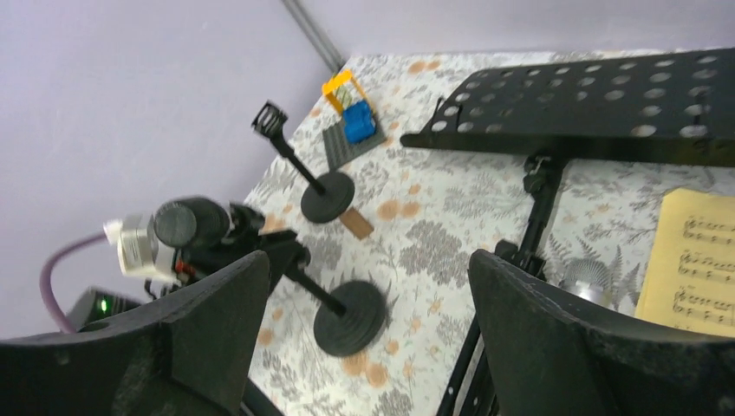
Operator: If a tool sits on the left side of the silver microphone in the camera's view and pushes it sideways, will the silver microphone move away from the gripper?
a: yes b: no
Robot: a
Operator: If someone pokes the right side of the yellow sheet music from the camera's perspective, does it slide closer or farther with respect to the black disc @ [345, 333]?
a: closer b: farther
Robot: a
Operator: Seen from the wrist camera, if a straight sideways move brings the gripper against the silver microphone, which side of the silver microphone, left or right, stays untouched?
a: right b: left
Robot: a
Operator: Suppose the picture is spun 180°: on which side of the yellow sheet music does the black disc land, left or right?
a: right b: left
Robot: a
